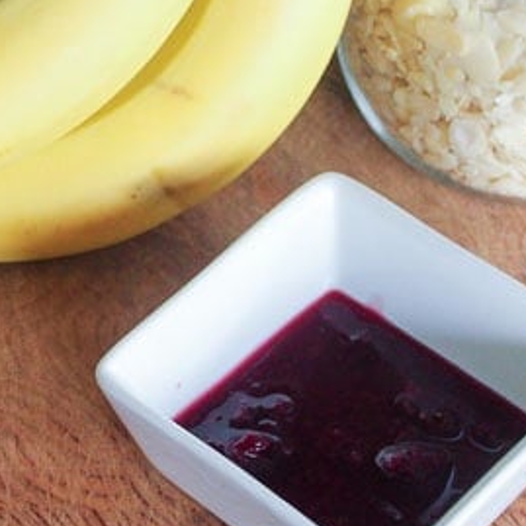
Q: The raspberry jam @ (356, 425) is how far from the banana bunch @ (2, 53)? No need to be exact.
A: About 12cm
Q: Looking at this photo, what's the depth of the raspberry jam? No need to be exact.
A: About 66cm
